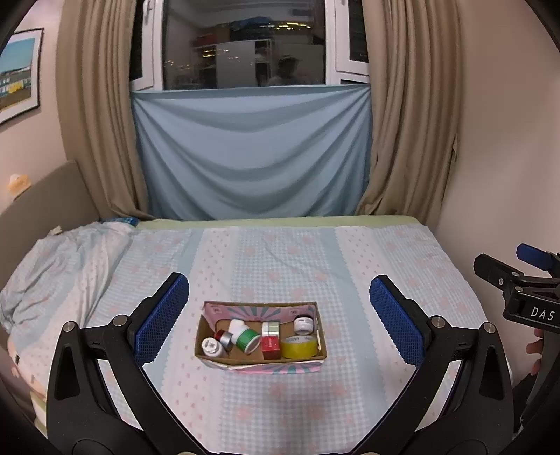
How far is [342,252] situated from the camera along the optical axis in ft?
2.770

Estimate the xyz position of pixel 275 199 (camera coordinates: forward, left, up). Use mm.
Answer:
(1167, 21, 104)

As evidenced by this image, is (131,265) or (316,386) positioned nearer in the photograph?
(316,386)

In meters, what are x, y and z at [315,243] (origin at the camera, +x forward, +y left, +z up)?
(0.888, -0.150, -0.103)

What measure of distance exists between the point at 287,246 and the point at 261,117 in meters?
0.597

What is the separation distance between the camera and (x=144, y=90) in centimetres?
82.0

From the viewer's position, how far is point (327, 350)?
50.9cm

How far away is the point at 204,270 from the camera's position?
29.52 inches

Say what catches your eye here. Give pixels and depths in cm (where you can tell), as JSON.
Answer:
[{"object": "crumpled duvet", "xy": [63, 266]}, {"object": "red box", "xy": [270, 347], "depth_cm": 43.8}, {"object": "small white jar", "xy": [303, 324], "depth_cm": 53.1}, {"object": "yellow tape roll", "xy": [299, 347], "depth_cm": 45.1}, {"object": "green-labelled white bottle", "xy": [245, 334], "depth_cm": 49.6}, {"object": "white-capped bottle", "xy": [211, 347], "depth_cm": 42.8}]

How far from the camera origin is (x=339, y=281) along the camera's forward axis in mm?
724

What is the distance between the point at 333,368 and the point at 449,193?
960 mm

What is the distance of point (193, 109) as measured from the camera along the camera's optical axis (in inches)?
34.66

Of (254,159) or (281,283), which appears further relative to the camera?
(254,159)

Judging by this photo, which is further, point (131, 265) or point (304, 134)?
point (304, 134)

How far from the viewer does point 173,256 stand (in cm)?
79.4

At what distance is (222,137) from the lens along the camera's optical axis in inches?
37.95

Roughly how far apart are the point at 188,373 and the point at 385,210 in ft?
3.499

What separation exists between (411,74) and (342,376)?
1083 millimetres
